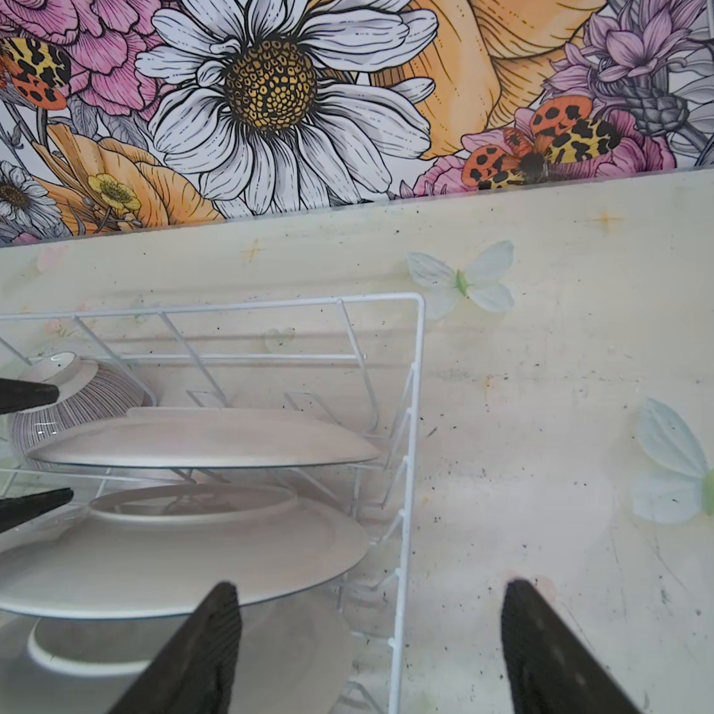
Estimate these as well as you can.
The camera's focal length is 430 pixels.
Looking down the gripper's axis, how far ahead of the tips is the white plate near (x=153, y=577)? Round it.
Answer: 5 cm
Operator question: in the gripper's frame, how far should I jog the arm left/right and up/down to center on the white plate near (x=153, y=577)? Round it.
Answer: 8 cm left; 6 cm down
